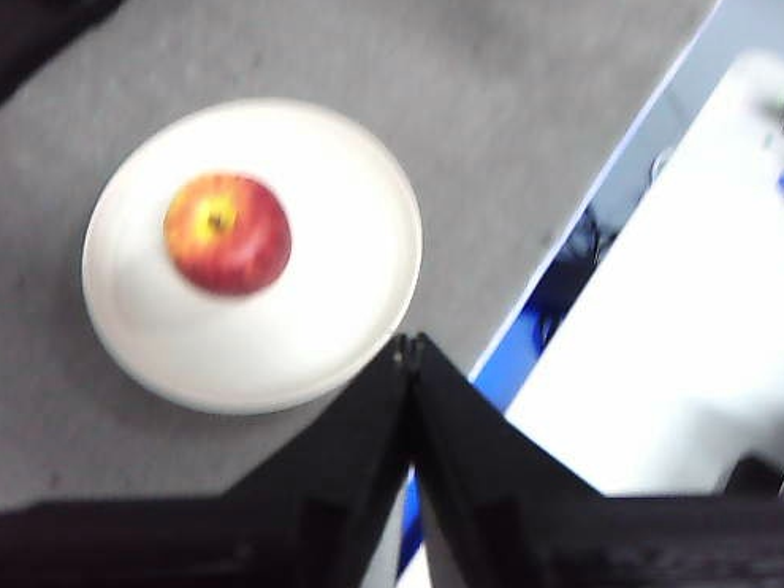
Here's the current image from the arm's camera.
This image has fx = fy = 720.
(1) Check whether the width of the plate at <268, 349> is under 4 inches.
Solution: No.
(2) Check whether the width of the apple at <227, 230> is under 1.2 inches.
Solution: No.
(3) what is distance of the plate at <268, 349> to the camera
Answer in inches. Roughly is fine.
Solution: The depth is 17 inches.
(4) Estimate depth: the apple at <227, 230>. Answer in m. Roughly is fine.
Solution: The apple at <227, 230> sits about 0.40 metres away.
